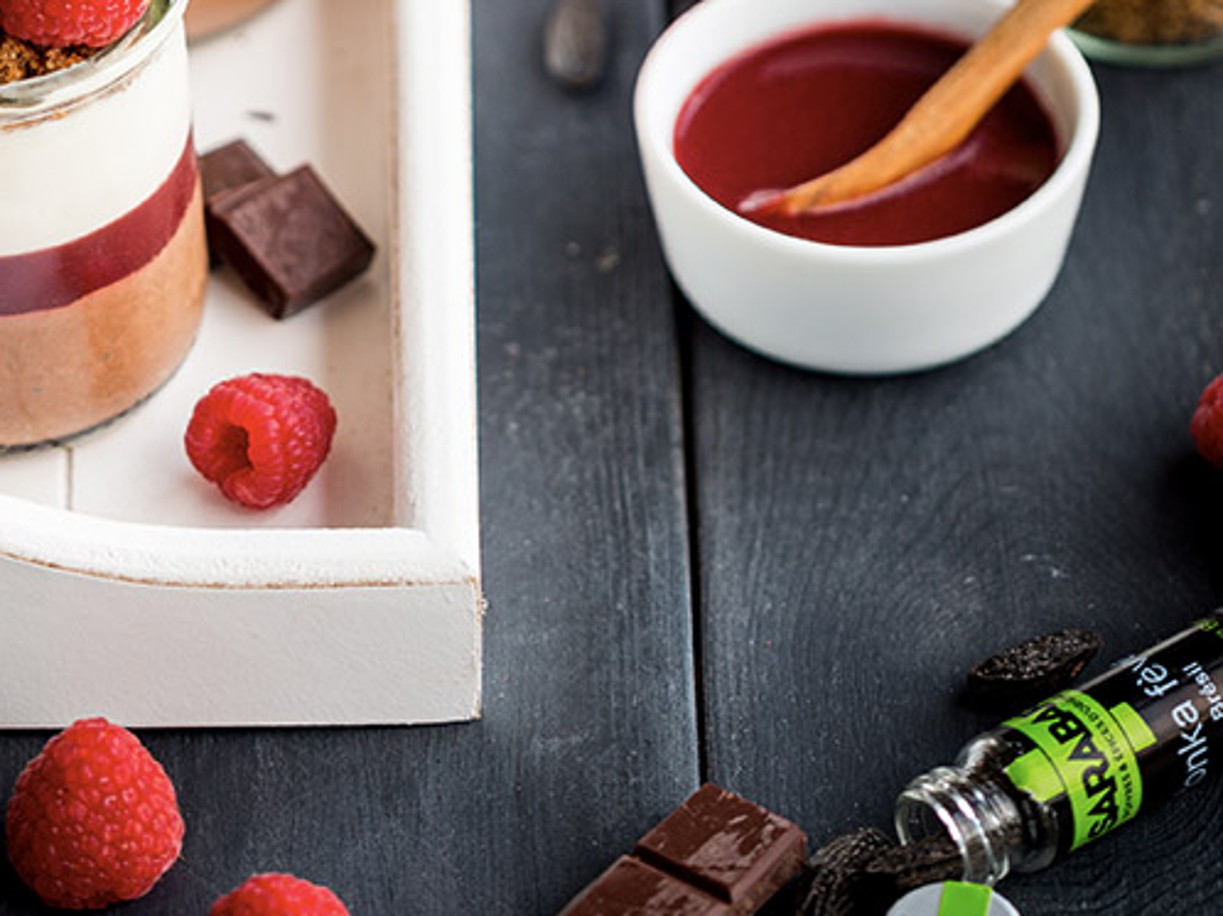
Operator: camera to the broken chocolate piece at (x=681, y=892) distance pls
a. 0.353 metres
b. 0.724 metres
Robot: b.
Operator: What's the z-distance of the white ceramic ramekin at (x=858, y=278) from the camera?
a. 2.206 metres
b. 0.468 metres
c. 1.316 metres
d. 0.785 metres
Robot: d.
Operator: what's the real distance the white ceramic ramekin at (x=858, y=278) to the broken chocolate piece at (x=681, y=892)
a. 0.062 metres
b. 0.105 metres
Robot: b.
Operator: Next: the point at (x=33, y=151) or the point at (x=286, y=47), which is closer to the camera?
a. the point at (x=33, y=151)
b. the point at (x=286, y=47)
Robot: a.
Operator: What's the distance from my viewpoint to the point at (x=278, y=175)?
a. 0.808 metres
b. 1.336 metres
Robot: a.
